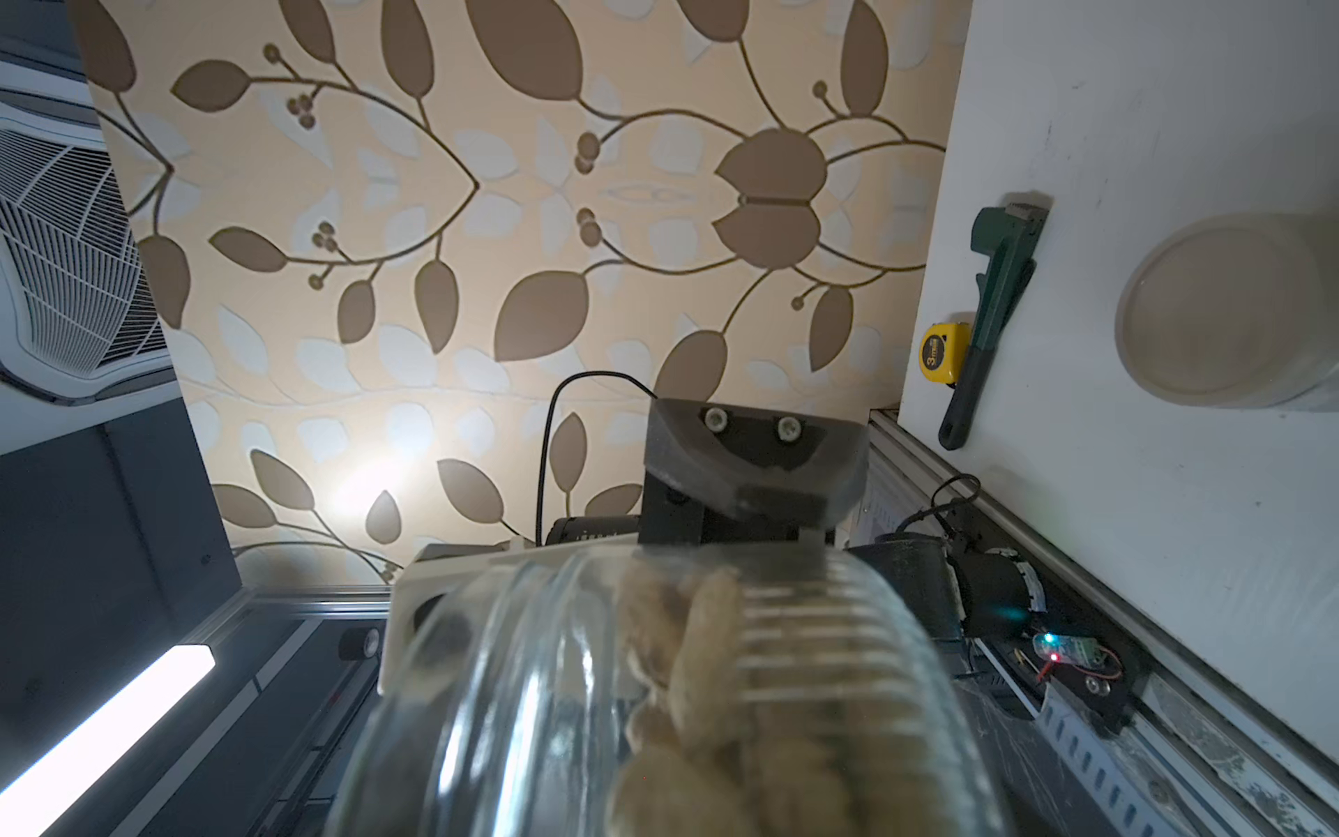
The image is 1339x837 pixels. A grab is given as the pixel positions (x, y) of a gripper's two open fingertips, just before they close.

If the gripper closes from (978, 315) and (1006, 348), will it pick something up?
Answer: Yes

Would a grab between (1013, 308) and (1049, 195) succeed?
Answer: No

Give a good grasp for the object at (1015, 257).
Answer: [[969, 274], [1034, 299]]

